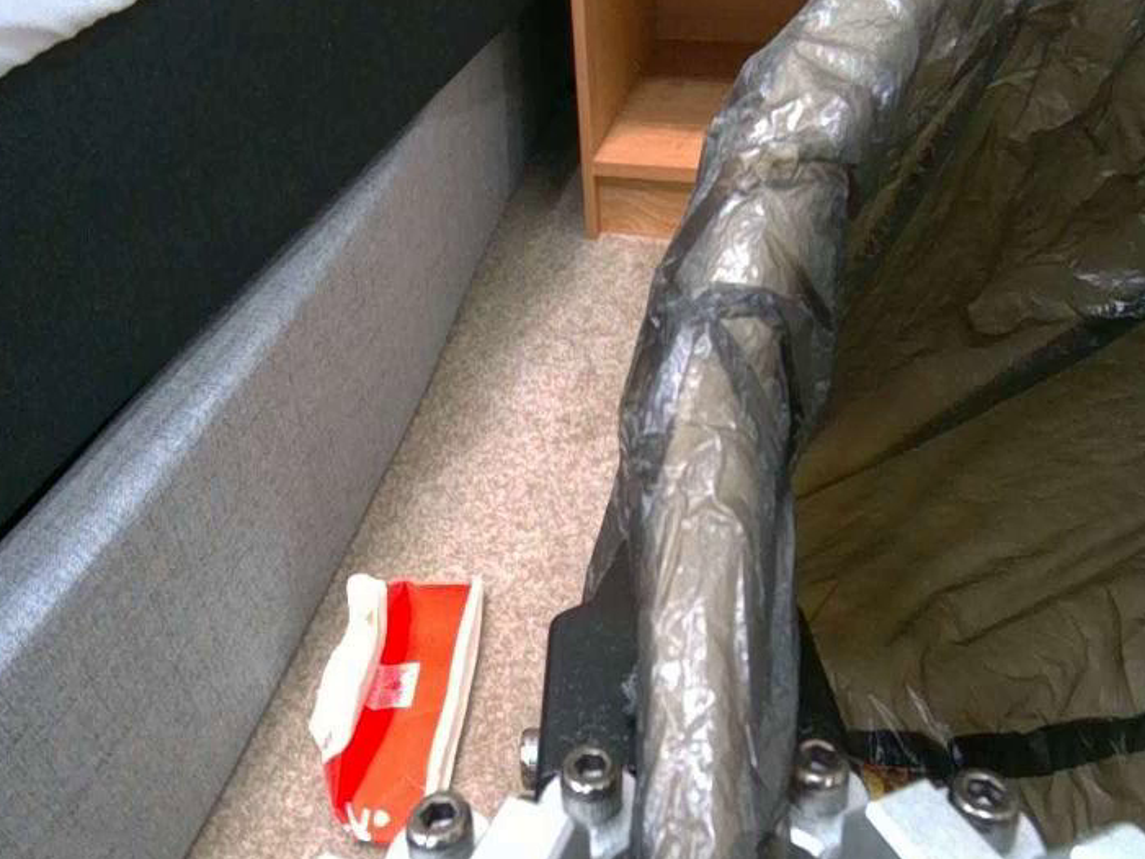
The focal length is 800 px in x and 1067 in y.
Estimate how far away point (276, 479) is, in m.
0.56
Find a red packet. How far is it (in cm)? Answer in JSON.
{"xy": [387, 717], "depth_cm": 54.3}
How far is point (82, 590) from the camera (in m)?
0.43
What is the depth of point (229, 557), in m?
0.53
